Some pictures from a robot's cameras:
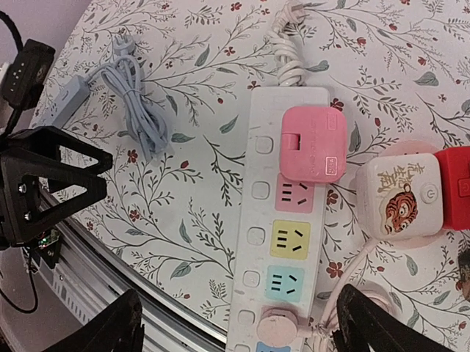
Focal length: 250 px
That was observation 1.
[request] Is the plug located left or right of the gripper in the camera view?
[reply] left
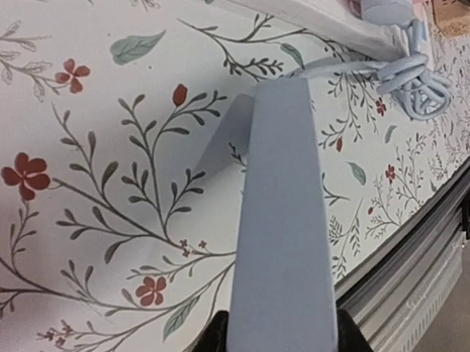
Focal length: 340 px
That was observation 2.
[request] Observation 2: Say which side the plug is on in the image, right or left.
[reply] right
